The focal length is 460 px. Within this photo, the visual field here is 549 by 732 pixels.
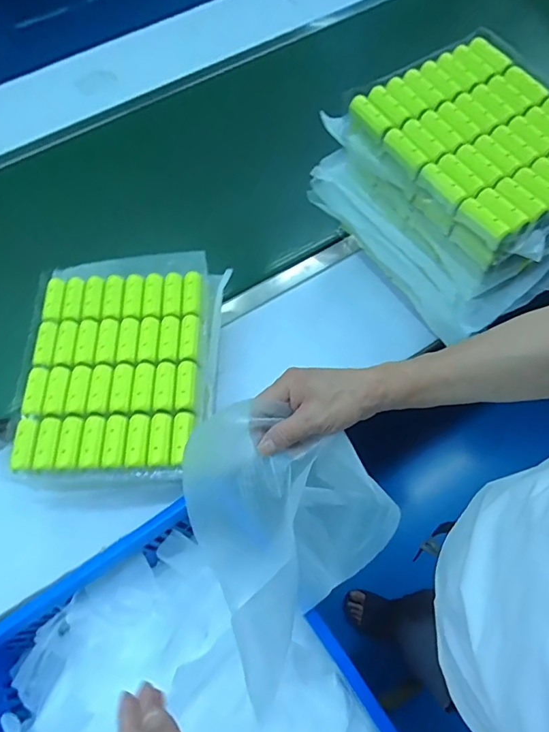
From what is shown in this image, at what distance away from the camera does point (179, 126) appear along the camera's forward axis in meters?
1.308

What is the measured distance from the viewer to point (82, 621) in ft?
2.143

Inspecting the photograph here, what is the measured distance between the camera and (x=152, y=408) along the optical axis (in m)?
0.674

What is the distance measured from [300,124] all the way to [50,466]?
1.178 metres

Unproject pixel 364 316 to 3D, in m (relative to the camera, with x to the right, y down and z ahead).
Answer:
(0.179, -0.088, 0.896)

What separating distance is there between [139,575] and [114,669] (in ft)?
0.442

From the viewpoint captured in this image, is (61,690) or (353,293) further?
(353,293)

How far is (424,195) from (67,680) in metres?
0.850

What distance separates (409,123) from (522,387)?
454 millimetres

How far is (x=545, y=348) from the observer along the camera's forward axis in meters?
0.380

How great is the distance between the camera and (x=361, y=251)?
903 millimetres

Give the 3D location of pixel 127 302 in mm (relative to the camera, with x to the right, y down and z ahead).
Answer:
(-231, -93, 763)

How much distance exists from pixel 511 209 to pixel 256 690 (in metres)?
0.654

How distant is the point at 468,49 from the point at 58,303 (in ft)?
2.443

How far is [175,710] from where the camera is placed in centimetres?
61.9

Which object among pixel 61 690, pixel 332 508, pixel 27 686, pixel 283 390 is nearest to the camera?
pixel 283 390

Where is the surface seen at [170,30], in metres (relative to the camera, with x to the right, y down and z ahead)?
(-0.305, -0.996, 1.534)

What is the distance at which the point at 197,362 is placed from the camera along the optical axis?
28.19 inches

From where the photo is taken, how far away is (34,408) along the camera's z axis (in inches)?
27.32

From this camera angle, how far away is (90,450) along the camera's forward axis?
649mm

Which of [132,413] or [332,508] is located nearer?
[332,508]

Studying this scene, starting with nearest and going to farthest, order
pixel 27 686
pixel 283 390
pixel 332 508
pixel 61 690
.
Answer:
pixel 283 390 → pixel 332 508 → pixel 61 690 → pixel 27 686
